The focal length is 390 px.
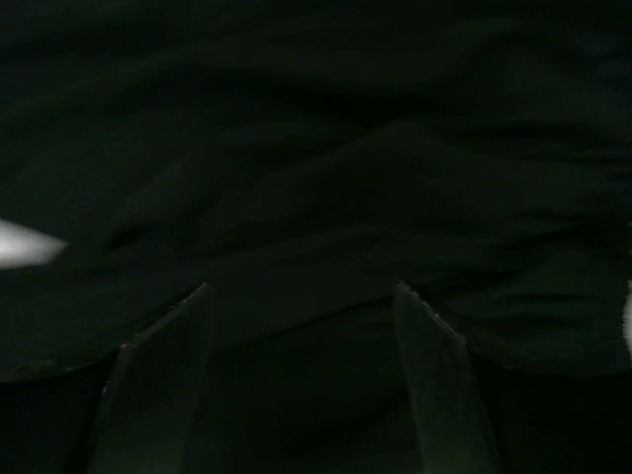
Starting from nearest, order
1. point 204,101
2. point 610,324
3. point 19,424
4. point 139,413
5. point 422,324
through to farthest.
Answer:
point 19,424
point 139,413
point 422,324
point 610,324
point 204,101

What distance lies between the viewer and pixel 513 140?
272 millimetres

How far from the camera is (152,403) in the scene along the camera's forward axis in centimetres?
9.1

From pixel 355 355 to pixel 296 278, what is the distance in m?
0.069

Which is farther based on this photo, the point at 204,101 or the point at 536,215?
the point at 204,101

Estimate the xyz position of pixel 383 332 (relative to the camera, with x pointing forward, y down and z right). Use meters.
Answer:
(0.276, 0.065, 0.046)

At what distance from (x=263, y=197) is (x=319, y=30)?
13.5cm

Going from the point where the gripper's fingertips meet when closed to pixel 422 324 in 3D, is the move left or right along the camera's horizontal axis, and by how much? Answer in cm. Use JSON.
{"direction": "right", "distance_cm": 3.3}

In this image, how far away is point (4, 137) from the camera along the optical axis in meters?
0.309

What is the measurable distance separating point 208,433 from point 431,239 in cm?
21.7

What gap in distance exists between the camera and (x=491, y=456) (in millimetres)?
68

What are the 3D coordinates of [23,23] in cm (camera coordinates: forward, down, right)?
(32.8, -18.4, -25.0)

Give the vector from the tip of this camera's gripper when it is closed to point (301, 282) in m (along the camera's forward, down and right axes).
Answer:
(0.135, 0.012, -0.007)

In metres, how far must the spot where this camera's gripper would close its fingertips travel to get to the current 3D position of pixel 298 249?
0.138

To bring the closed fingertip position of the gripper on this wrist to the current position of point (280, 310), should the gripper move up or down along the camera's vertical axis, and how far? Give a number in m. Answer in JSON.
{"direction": "down", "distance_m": 0.032}

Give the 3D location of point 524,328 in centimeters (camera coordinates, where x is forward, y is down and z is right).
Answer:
(26.4, 6.0, 14.1)

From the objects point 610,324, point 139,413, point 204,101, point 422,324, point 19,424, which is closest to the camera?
point 19,424

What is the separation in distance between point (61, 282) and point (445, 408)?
1.024 feet

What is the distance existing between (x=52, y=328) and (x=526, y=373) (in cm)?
34.4

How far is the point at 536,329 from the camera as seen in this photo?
26.3cm

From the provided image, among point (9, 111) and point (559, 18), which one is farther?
point (9, 111)

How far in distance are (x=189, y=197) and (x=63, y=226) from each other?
103mm

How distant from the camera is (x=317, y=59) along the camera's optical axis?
29.3cm

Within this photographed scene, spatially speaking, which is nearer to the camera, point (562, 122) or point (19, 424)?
point (19, 424)

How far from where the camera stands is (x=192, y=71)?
30.6cm

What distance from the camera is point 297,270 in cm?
28.5

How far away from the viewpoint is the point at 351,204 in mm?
287
